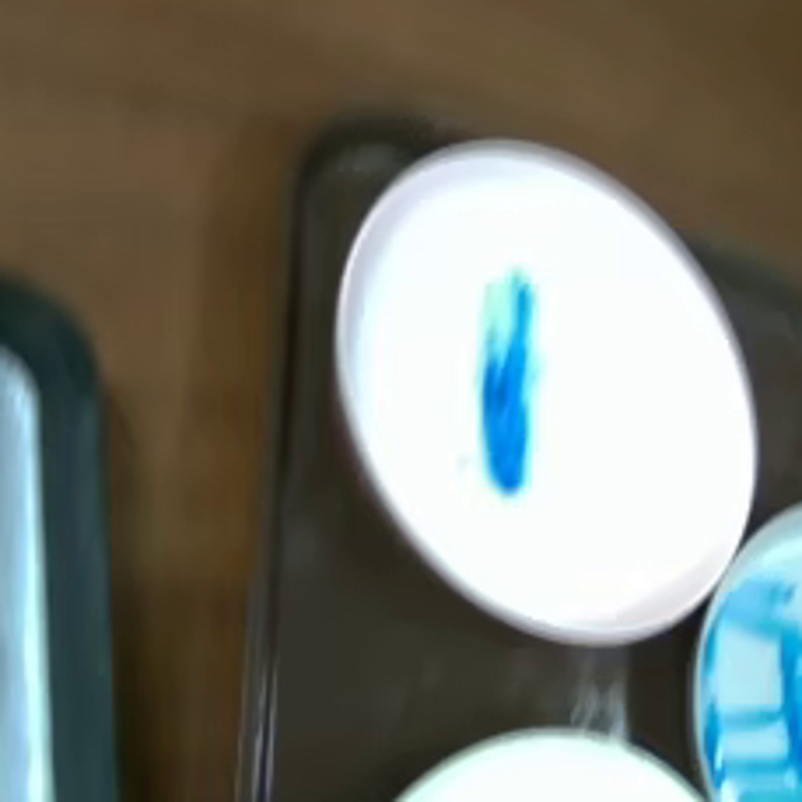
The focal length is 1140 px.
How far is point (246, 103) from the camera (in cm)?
38.6
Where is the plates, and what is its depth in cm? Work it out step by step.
Position in the image: (544, 383)
Opposite edges: (427, 160), (662, 630)
Span in pixels = sqrt((662 - 427)^2 + (630 - 160)^2) = 525 px
True span ≈ 18.6 cm
Distance = focal length * true span / span in pixels = 1140 * 18.6 / 525 = 40.4 cm
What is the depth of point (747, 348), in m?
0.51
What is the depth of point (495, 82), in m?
0.46
